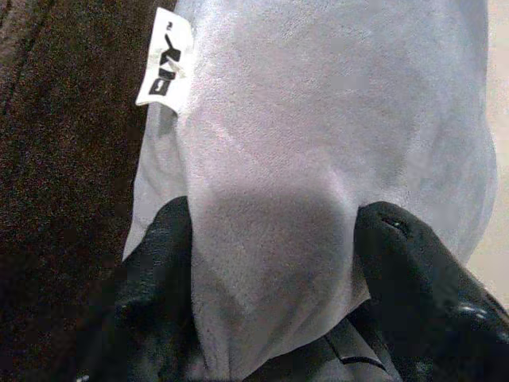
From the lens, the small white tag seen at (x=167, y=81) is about 9.4 cm away.
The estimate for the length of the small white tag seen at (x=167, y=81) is 2.7 cm.
